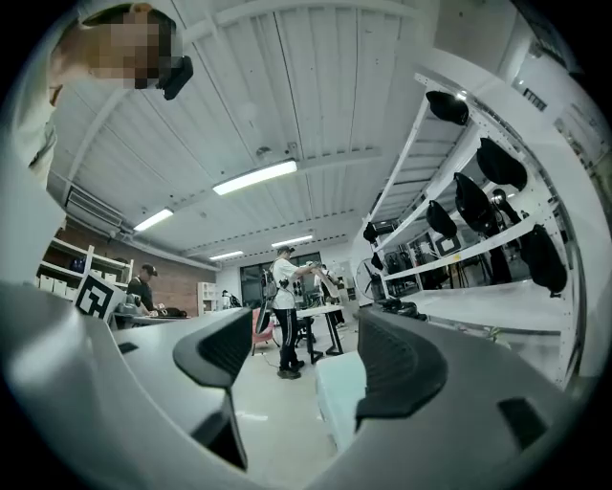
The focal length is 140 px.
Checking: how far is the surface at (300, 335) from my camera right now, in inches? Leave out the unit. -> 113.9
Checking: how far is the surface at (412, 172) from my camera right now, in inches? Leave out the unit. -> 45.0
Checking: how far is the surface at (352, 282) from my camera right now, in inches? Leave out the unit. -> 186.2
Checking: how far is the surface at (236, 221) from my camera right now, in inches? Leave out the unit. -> 132.4
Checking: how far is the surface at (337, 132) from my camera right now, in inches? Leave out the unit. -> 67.2
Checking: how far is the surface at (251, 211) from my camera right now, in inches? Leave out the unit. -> 123.9
